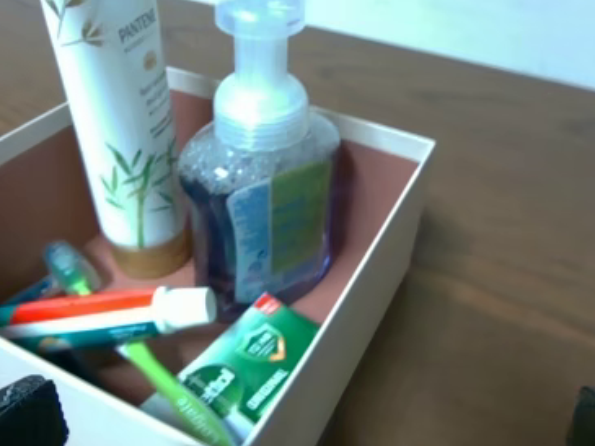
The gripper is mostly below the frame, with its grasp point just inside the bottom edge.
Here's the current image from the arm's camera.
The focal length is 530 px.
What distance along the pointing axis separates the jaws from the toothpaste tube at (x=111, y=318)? About 5.0 in.
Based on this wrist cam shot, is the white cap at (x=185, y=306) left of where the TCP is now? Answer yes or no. Yes.
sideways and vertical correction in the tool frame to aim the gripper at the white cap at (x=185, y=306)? Left by 2.1 in, down by 2.1 in.
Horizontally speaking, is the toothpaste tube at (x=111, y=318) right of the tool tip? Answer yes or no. No.
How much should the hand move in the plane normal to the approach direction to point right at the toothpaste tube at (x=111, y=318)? Left by 3.5 in, down by 2.4 in.
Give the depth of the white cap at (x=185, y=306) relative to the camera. About 9.1 in.
